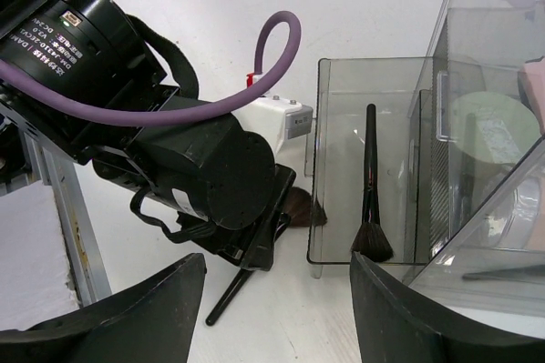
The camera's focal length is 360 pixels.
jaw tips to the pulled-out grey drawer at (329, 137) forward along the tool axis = 0.306 metres
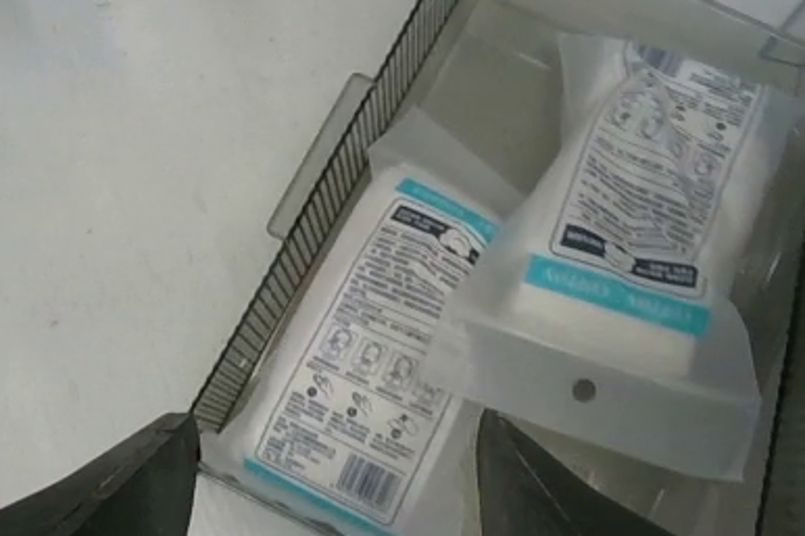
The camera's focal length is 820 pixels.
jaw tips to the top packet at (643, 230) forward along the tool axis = 0.125 metres
